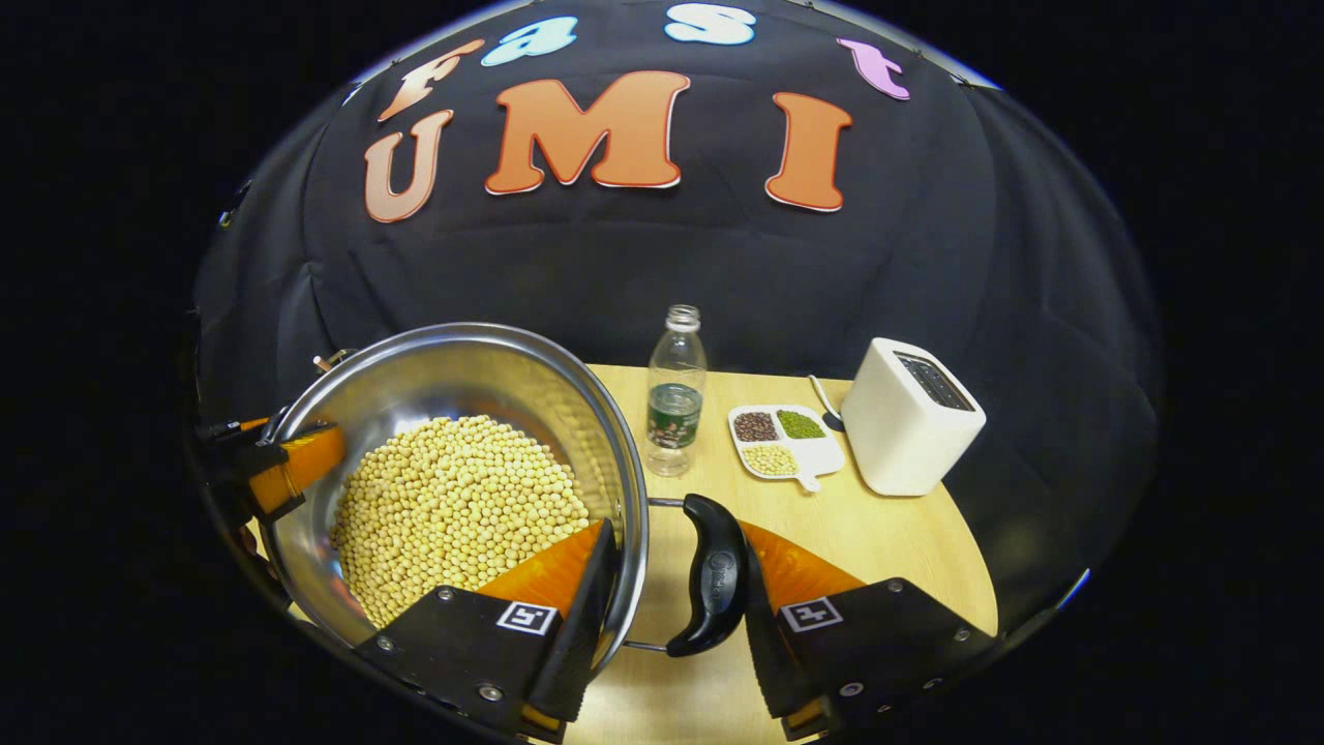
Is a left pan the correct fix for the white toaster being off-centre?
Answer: no
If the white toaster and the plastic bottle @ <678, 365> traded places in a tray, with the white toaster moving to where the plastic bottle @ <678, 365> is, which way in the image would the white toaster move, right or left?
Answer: left
